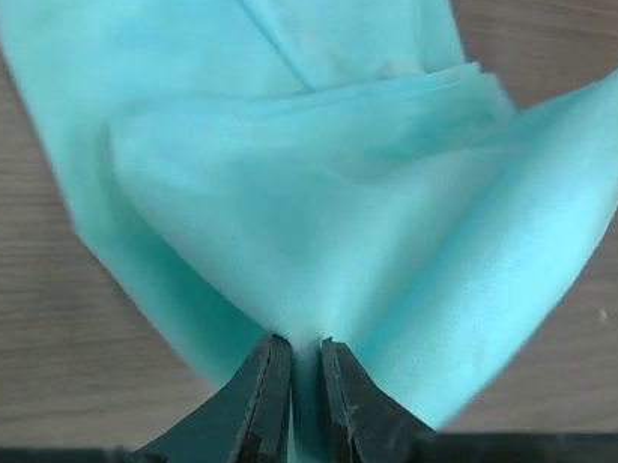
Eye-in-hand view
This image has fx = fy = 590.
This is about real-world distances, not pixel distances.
From the spot at (572, 182) to the spot at (576, 370) it is 8.0 inches.
The estimated depth of the spot at (576, 370) from the camera is 14.1 inches.
Comparing the spot at (572, 182) with the spot at (14, 44), the object at greater depth is the spot at (14, 44).
The camera sees the spot at (421, 310) at a depth of 6.5 inches.
The distance of the spot at (421, 310) from the spot at (321, 149) is about 5.0 inches.
The distance separating the spot at (65, 178) and the spot at (14, 44) is roughly 2.3 inches.
The z-distance from the camera to the spot at (65, 178) is 9.7 inches.
The depth of the spot at (321, 149) is 10.8 inches.
